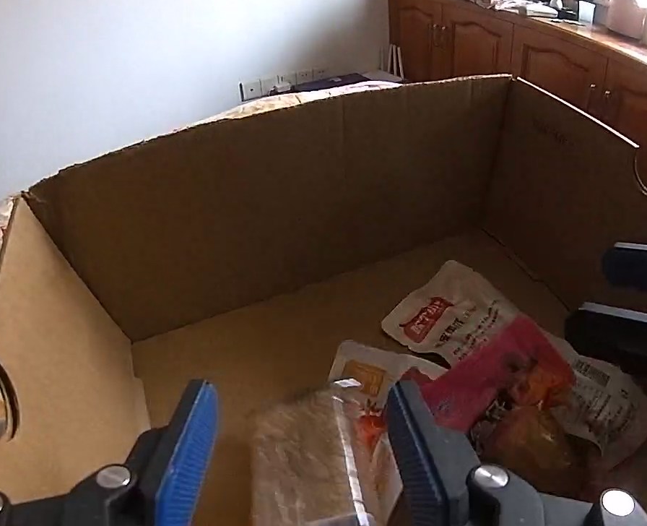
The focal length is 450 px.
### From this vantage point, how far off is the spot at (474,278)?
The spot at (474,278) sits about 27.3 cm away.

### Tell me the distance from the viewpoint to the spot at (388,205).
About 27.6 cm.

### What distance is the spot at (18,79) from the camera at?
129.1 cm from the camera.

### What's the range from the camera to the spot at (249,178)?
Looks like 22.5 cm.

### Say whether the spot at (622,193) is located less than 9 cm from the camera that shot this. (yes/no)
No.

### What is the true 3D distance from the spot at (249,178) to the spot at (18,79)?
Close to 168.0 cm.

